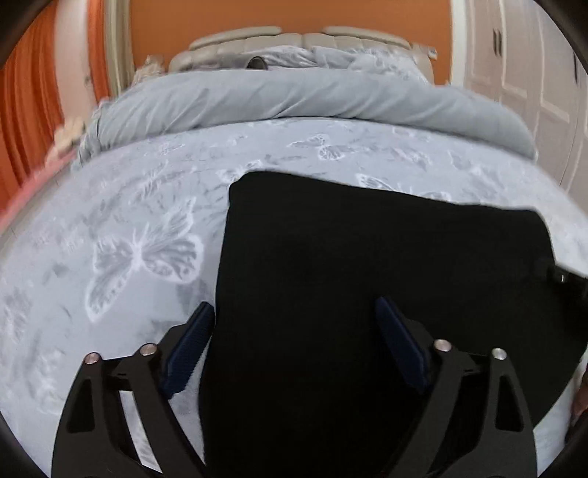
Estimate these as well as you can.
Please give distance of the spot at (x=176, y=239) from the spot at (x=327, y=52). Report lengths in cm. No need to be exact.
104 cm

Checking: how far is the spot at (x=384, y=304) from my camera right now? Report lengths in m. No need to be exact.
0.11 m

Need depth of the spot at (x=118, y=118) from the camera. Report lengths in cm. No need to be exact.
52 cm

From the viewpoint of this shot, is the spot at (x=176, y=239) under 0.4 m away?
yes

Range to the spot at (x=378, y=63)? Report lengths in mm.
728 mm

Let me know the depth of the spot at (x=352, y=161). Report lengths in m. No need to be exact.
0.31 m

